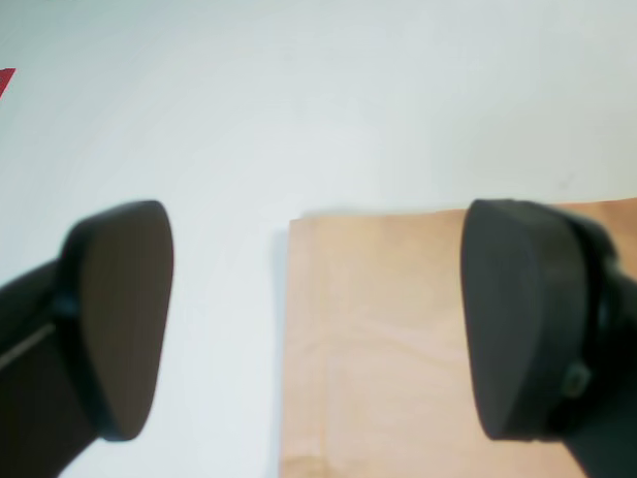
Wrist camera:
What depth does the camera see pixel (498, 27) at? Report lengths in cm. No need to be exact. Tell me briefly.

Looks like 42 cm.

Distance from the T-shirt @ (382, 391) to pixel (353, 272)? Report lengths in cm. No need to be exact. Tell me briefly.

approx 7 cm

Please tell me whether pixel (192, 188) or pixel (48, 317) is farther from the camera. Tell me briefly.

Farther: pixel (192, 188)

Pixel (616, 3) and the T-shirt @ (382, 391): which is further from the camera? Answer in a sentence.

Pixel (616, 3) is the farther one.

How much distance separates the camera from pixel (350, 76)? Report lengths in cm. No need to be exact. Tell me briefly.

Maybe 41 cm.

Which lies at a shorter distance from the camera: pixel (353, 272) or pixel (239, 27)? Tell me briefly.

Pixel (353, 272), it seems.

